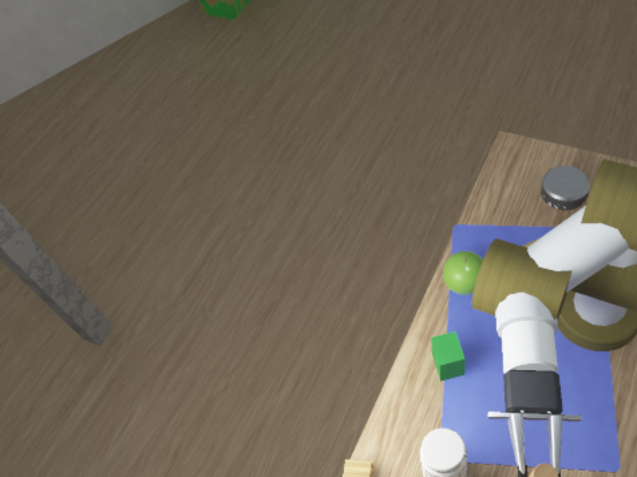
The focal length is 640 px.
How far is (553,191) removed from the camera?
3.675 feet

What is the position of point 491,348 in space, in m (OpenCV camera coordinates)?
(0.276, 0.175, 0.995)

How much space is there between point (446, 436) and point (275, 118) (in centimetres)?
208.1

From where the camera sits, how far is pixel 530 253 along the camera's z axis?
0.845m

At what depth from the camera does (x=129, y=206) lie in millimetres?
2544

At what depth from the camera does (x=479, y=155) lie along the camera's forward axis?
7.873ft

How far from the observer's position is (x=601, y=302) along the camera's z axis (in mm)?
897

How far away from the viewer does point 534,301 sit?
812mm

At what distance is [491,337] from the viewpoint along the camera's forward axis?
39.60 inches

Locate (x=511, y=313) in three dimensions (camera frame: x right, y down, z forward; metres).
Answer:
(0.252, 0.097, 0.815)

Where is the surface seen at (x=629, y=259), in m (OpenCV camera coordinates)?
(0.418, 0.027, 0.823)

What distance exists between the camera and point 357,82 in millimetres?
2762

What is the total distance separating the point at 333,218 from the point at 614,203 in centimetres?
158.9

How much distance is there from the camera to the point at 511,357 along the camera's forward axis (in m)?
0.791
